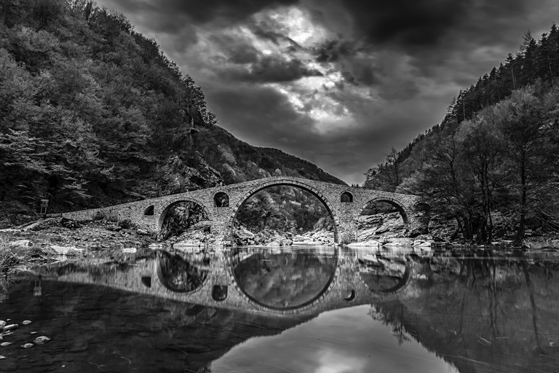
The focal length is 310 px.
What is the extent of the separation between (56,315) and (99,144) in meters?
32.1

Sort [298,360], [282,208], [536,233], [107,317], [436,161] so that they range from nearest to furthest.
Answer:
[298,360] → [107,317] → [536,233] → [436,161] → [282,208]

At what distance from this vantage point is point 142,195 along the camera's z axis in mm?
37127

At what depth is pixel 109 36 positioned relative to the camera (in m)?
50.0

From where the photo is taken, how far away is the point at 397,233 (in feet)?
124

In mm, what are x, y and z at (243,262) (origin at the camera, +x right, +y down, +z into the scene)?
(-1731, 3666, 14912)

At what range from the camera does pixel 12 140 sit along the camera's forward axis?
70.4 feet

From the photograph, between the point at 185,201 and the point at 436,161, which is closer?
the point at 436,161

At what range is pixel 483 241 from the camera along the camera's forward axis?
2237cm

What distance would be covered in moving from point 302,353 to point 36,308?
14.2 ft

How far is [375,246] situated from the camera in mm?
29065

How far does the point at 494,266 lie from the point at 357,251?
12.8m

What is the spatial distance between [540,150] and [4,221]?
3380 centimetres

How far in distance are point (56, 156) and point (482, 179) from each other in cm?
3379

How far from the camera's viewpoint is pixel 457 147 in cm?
2562

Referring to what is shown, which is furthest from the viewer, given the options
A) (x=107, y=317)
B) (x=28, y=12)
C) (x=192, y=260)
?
(x=28, y=12)

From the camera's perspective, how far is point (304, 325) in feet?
13.9

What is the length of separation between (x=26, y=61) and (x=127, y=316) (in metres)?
35.3

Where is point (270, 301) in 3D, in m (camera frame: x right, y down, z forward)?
(-0.17, 2.19, 5.87)

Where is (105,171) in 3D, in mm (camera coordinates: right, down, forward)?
(-16516, -1406, 29728)

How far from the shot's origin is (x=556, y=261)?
428 inches

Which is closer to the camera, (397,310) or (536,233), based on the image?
(397,310)

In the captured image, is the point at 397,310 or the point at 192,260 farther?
the point at 192,260
